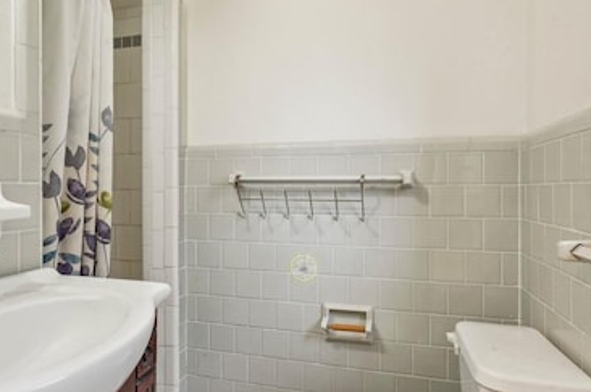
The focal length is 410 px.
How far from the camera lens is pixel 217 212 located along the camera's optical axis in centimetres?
166

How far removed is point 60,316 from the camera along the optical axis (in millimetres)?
766

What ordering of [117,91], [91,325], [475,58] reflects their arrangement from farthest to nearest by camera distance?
[117,91] > [475,58] > [91,325]

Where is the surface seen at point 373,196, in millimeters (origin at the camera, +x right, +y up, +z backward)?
(282, 3, -1511)

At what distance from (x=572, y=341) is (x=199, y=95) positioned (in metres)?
1.46

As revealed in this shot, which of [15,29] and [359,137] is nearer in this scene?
[15,29]

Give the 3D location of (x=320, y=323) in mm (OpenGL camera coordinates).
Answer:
(90, -474, -1557)

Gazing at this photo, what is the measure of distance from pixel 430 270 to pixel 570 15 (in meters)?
0.87

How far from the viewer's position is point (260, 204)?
1.61 meters

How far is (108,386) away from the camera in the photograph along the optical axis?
541 millimetres

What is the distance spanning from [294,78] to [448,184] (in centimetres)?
69

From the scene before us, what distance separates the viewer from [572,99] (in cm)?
107

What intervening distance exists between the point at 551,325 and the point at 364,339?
1.94ft

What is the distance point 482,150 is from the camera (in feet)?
4.74

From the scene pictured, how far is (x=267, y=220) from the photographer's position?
1606mm

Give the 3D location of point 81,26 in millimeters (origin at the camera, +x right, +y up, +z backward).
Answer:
(-683, 541, -1254)

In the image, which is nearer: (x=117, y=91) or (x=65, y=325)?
(x=65, y=325)

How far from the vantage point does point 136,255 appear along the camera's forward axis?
1.87 m

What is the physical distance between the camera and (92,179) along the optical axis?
1.31 m

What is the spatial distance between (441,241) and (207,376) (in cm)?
106

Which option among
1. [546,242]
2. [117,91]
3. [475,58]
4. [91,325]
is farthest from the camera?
[117,91]

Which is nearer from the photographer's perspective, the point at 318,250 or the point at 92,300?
the point at 92,300

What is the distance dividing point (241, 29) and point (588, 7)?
1.13 meters
